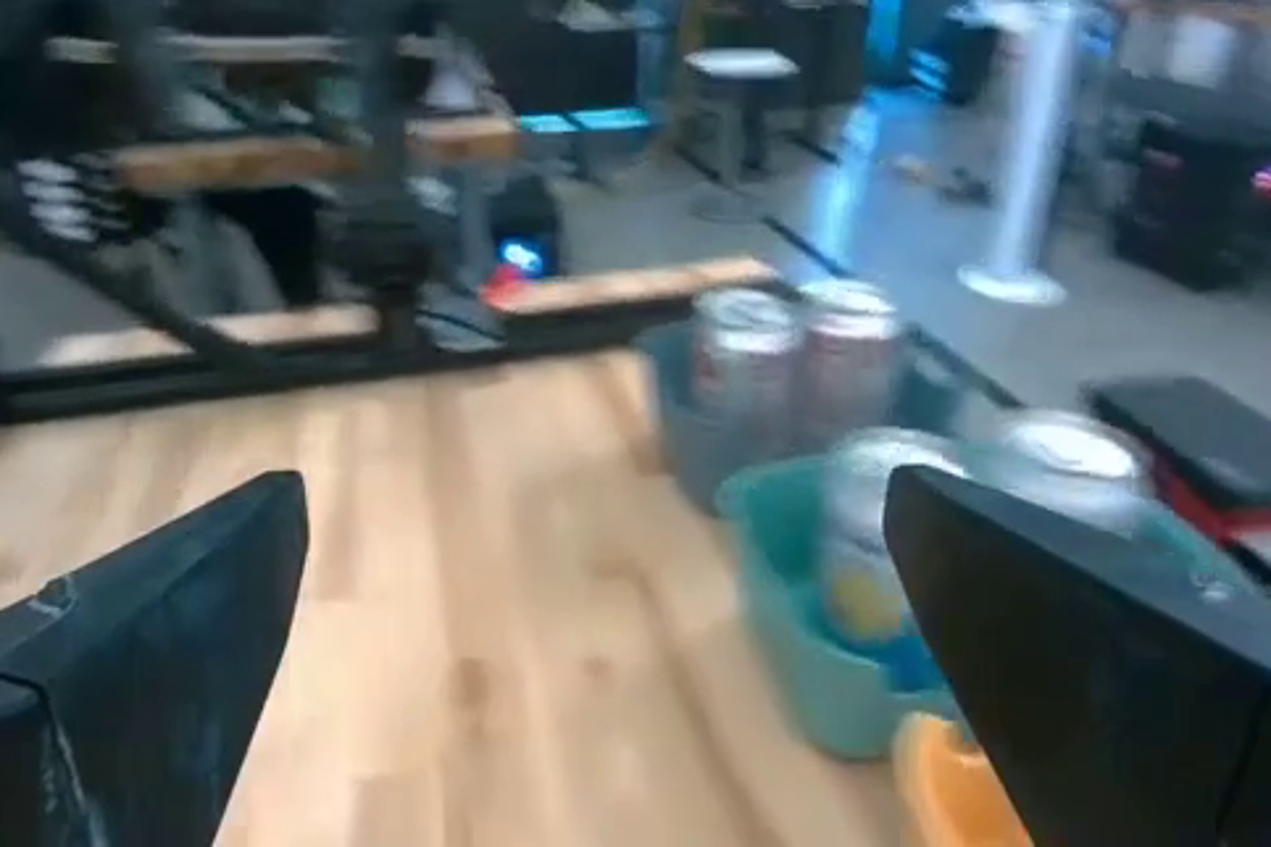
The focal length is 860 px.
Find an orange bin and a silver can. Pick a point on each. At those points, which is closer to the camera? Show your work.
Orange bin: pixel (938, 777), depth ≈ 31.9 cm
Silver can: pixel (867, 606), depth ≈ 39.3 cm
Depths: 31.9 < 39.3
Answer: orange bin
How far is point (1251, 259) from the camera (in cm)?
267.3
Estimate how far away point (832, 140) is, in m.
4.28
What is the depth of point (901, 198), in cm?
377.4
